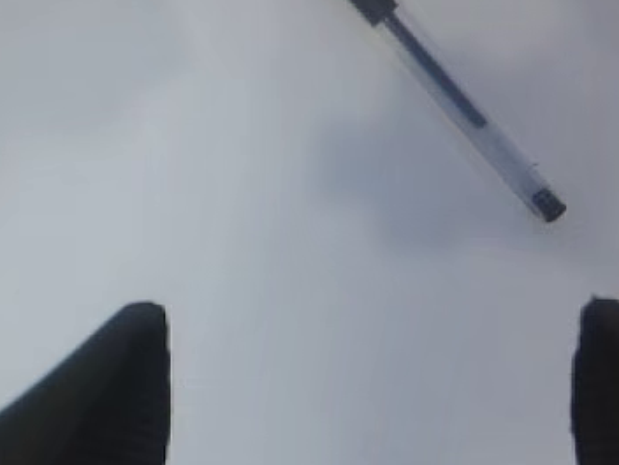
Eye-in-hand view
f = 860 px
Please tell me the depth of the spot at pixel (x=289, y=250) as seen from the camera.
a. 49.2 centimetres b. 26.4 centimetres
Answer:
b.
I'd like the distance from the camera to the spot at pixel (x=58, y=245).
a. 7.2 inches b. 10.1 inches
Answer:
b.
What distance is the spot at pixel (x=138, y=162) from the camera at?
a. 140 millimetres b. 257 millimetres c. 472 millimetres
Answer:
b.
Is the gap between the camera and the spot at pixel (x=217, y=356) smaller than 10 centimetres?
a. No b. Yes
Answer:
a.
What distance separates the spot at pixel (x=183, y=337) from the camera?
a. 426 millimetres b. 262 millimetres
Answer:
b.
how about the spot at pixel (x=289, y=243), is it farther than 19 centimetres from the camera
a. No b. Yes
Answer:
b.
